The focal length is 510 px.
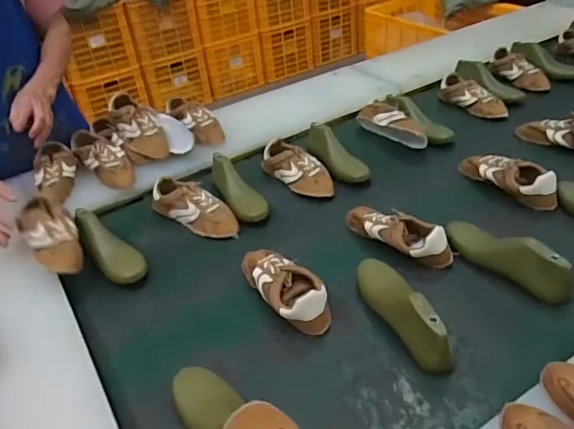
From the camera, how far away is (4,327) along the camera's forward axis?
0.86 metres

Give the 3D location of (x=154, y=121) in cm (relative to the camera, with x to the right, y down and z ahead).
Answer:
(-32.4, -22.8, 124.9)

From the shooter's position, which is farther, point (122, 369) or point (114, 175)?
point (114, 175)

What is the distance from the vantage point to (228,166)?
114.6cm

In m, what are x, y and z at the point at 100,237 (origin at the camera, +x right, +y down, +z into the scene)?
(-0.349, 0.042, 0.962)

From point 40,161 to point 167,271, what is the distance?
1.527 ft

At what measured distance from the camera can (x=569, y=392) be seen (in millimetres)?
596

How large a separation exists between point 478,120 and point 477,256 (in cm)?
62.1

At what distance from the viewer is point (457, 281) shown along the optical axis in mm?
880

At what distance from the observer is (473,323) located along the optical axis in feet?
2.76

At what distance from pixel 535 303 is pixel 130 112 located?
3.179 ft

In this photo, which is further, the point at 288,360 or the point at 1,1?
the point at 1,1

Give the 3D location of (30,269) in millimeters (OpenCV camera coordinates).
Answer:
(-474, 101, 951)

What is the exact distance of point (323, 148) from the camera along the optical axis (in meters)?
1.20

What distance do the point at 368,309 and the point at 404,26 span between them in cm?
173.4

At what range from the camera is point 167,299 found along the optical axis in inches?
37.31

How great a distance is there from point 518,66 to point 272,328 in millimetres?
1151

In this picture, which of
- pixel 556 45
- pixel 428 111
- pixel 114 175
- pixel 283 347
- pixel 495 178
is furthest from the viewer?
pixel 556 45

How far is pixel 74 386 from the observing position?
29.49 inches

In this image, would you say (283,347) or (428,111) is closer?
(283,347)

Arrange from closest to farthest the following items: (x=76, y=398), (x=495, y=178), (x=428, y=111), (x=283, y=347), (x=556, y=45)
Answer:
(x=76, y=398) → (x=283, y=347) → (x=495, y=178) → (x=428, y=111) → (x=556, y=45)

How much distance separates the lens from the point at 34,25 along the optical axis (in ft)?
3.88

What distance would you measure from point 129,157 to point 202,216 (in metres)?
0.29
